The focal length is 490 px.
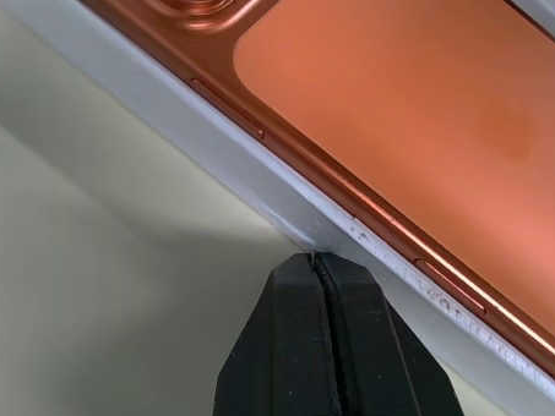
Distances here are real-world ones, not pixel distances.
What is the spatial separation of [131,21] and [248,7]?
0.071ft

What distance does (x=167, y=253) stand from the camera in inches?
3.86

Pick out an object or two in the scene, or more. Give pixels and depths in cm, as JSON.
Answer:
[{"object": "white box", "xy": [243, 164], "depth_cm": 9.1}]

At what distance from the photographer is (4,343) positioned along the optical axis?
8.6cm

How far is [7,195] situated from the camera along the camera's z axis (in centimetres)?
9.4

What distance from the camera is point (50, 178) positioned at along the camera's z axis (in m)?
0.097

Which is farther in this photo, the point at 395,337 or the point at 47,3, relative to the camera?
the point at 47,3

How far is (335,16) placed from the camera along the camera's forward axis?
98mm

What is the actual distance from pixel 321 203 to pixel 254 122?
1.9cm

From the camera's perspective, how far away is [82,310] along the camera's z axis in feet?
0.297

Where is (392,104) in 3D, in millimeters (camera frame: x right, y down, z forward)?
(23, -20, 96)

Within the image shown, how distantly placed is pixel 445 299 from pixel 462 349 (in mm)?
13

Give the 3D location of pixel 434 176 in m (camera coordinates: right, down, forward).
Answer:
(0.030, -0.006, 0.093)

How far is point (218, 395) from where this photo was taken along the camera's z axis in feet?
0.194

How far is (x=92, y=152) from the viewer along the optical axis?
10.0 centimetres

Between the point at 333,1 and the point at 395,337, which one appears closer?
the point at 395,337

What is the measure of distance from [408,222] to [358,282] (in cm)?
1.9
